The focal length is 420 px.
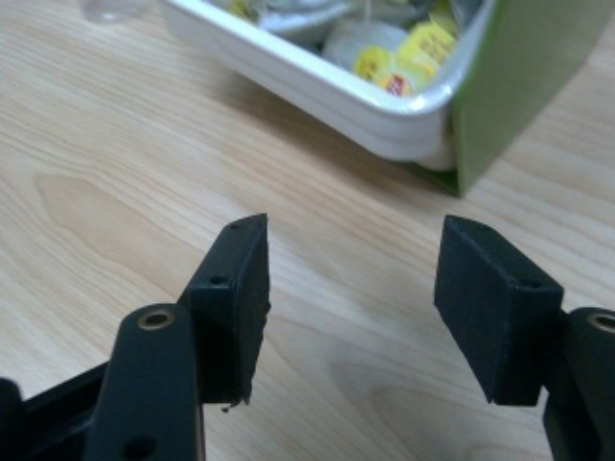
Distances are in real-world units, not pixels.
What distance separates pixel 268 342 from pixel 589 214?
0.424ft

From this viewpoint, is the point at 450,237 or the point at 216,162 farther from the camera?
the point at 216,162

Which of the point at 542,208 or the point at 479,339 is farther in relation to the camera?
the point at 542,208

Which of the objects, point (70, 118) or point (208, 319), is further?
point (70, 118)

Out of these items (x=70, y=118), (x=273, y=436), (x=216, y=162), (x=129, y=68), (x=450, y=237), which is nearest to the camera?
(x=450, y=237)

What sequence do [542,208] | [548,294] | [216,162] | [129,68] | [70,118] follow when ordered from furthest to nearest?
[129,68]
[70,118]
[216,162]
[542,208]
[548,294]

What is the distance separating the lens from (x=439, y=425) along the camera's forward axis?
0.399 ft

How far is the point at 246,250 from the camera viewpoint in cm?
8.4

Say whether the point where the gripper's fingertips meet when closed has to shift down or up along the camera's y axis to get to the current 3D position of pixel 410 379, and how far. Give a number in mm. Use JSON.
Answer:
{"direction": "down", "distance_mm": 40}

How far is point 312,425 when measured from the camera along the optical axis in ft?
0.409

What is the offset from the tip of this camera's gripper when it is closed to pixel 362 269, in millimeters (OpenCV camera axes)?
(10, 8, 40)

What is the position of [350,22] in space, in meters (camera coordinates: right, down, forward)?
(0.017, -0.082, 0.164)

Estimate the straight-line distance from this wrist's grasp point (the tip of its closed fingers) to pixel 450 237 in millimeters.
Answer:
29

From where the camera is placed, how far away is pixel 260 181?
18.0 cm

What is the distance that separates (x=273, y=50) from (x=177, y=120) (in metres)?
0.093

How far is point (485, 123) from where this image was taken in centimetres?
14.0

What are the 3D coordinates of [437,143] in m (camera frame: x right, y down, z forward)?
(0.038, -0.025, 0.121)

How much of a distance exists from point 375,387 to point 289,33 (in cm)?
13.4

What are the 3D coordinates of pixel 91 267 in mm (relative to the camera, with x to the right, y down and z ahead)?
(-84, 15, 162)

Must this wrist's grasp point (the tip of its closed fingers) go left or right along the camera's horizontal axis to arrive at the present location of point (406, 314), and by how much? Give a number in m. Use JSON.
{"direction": "right", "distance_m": 0.023}

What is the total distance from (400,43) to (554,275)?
3.99 inches

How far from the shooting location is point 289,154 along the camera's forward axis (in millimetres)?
187

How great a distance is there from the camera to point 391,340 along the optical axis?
0.448 ft

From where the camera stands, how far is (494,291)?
75 millimetres

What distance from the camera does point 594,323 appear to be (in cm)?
6.5

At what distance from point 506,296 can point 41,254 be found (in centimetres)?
17.1

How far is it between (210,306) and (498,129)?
0.131m
